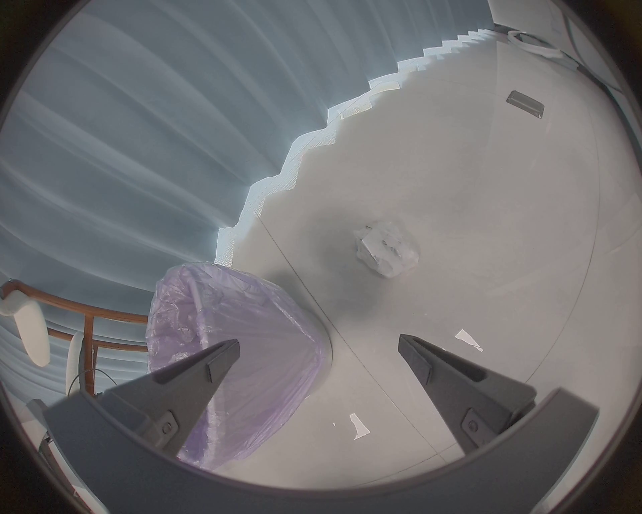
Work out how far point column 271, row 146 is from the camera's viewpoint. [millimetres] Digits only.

456

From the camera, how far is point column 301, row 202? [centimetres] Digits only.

45.1

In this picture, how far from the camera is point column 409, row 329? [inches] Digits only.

9.5

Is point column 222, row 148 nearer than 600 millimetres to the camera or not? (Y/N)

Y.

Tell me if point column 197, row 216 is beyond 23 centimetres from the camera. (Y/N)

Y.

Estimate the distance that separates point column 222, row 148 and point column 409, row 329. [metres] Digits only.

0.614

